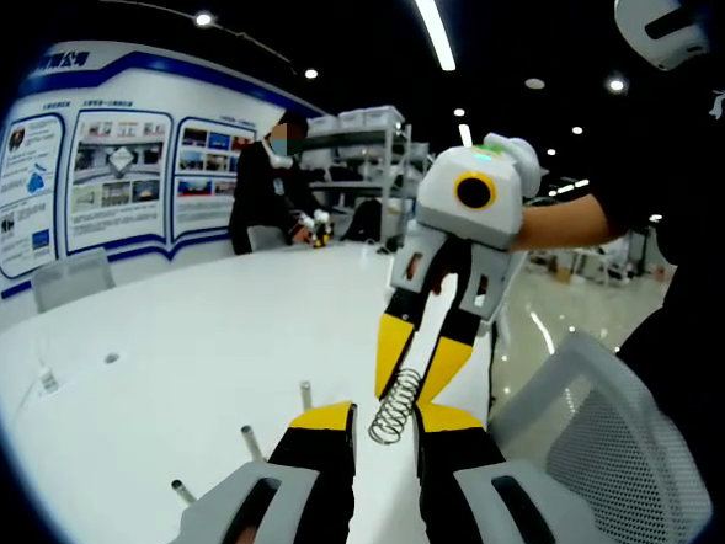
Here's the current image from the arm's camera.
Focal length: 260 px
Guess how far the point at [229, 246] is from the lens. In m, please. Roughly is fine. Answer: ~2.42 m.
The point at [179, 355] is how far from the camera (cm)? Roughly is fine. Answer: ~37 cm.
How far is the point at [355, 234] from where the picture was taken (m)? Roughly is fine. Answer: ~2.37 m.
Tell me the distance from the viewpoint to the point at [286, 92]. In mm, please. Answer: ~2568 mm.
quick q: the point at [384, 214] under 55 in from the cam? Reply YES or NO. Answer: NO.
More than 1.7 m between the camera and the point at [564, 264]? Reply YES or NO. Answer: YES.
